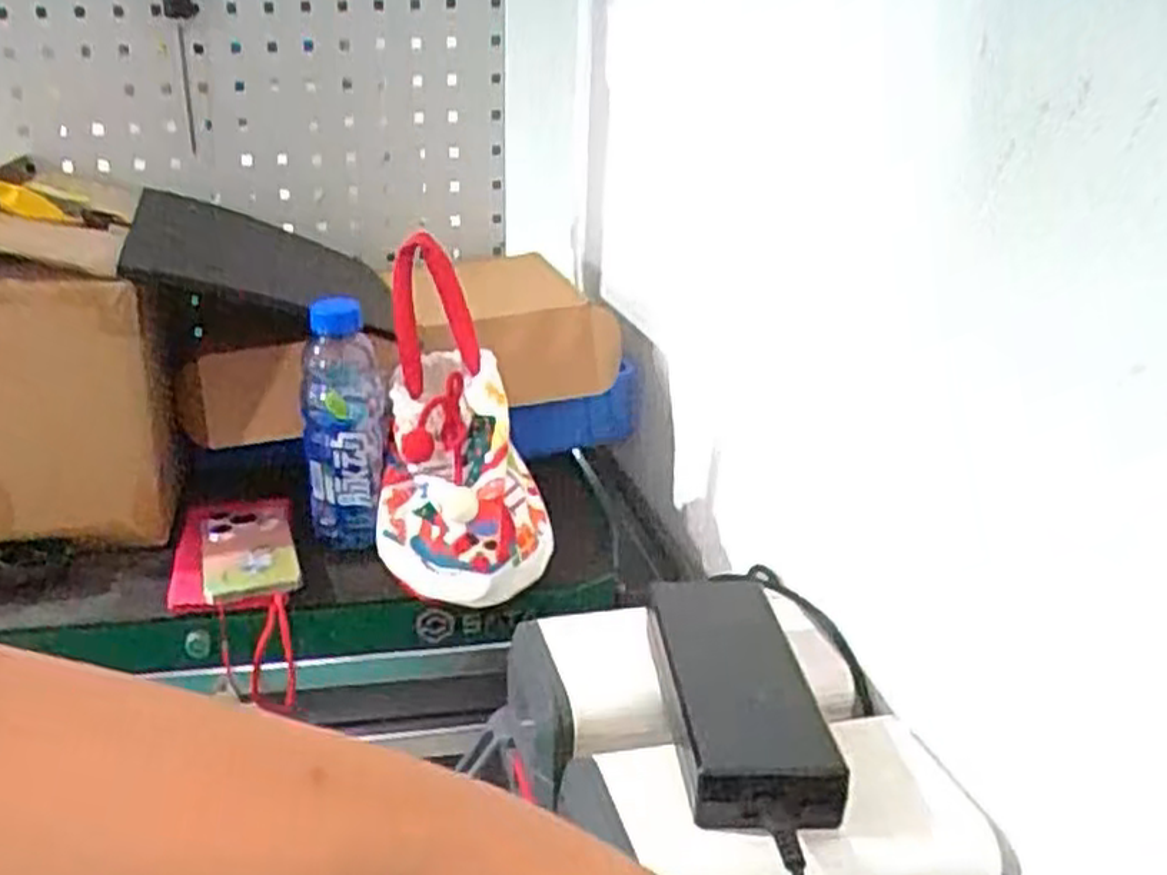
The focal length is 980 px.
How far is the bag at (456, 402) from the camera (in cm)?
77.9
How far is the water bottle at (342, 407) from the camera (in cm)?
80.4
